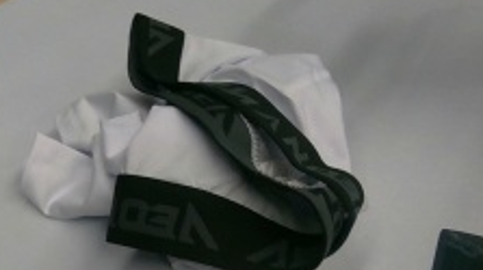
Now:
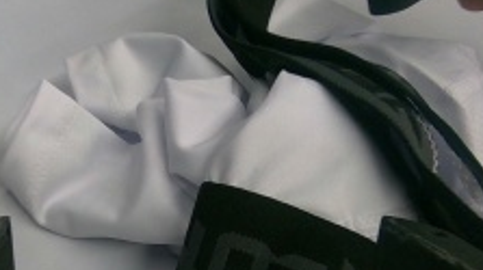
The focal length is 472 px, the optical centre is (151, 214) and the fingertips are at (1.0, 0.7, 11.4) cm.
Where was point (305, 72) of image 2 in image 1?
[168, 102]
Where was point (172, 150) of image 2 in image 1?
[105, 160]
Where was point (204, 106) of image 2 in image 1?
[122, 132]
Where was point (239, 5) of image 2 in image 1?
[146, 64]
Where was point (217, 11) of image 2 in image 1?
[134, 71]
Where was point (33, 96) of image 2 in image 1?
[33, 143]
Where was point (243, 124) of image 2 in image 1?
[134, 139]
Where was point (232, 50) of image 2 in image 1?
[145, 93]
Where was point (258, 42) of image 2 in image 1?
[151, 88]
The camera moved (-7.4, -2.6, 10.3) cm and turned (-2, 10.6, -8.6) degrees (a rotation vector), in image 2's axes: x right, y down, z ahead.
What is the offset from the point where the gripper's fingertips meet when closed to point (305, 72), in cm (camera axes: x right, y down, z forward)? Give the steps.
Match in image 1: (168, 102)
Lens distortion: small
Without the rotation = (168, 102) rotated by (2, -10.6, 8.6) degrees = (98, 81)
Disparity in x = 98 − 305 = -207 px
Pixels from centre = 98 − 151 = -53 px
Depth = (focal length × move right − pixels from centre × move ahead) ÷ disparity = (472 × (-7.4) − (-53) × 10.3) ÷ (-207) = (-3492.8 − (-545.9)) ÷ (-207) = -2946.9 ÷ (-207) = 14.2 cm
Right of the camera = (x − centre x) × depth ÷ focal length = (305 − 151) × 14.2 ÷ 472 = 4.6 cm
Down from the camera = (y − centre y) × depth ÷ focal length = (72 − 214) × 14.2 ÷ 472 = -4.3 cm
Offset = (right, down, depth) − fingertips = (4.6, -4.3, 14.2) − (1.0, 0.7, 11.4) = (3.6, -5.0, 2.8) cm
Would closing now pinch that exact spot? no
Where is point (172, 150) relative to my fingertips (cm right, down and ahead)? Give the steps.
Match in image 1: (105, 160)
Lens distortion: small
Without the rotation = (105, 160) rotated by (2, -10.6, 8.6) degrees = (24, 128)
Disparity in x = 24 − 172 = -148 px
Pixels from centre = 24 − 151 = -127 px
Depth = (focal length × move right − pixels from centre × move ahead) ÷ disparity = (472 × (-7.4) − (-127) × 10.3) ÷ (-148) = (-3492.8 − (-1308.1)) ÷ (-148) = -2184.7 ÷ (-148) = 14.8 cm
Right of the camera = (x − centre x) × depth ÷ focal length = (172 − 151) × 14.8 ÷ 472 = 0.7 cm
Down from the camera = (y − centre y) × depth ÷ focal length = (150 − 214) × 14.8 ÷ 472 = -2.0 cm
Offset = (right, down, depth) − fingertips = (0.7, -2.0, 14.8) − (1.0, 0.7, 11.4) = (-0.3, -2.7, 3.4) cm
Would closing now pinch that exact spot? no
